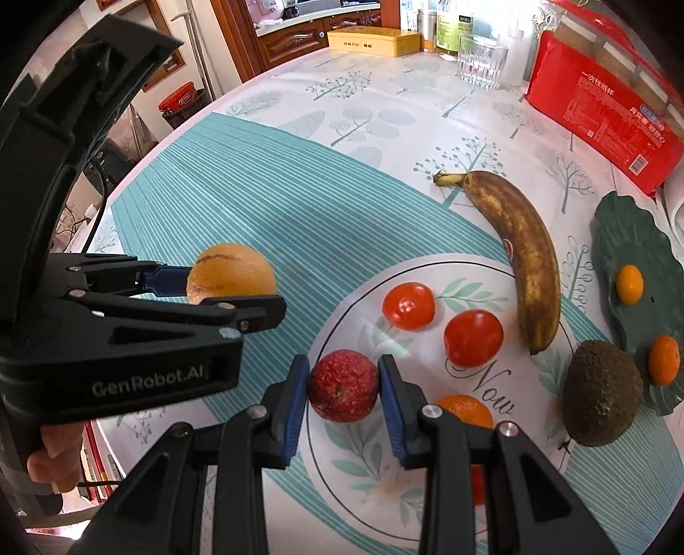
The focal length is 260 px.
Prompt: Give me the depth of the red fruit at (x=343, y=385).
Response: 0.102 metres.

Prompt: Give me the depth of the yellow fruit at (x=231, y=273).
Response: 0.124 metres.

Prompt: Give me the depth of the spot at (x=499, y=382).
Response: 0.137 metres.

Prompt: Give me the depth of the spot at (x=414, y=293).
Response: 0.143 metres.

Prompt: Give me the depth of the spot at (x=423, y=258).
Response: 0.175 metres.

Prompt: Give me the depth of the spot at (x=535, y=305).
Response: 0.127 metres.

